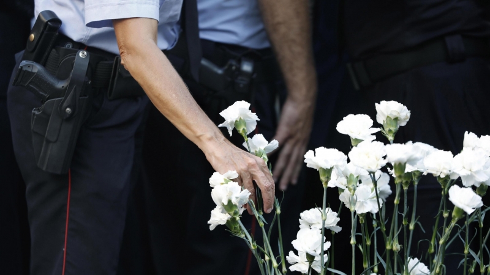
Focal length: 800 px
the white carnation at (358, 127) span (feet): 0.2
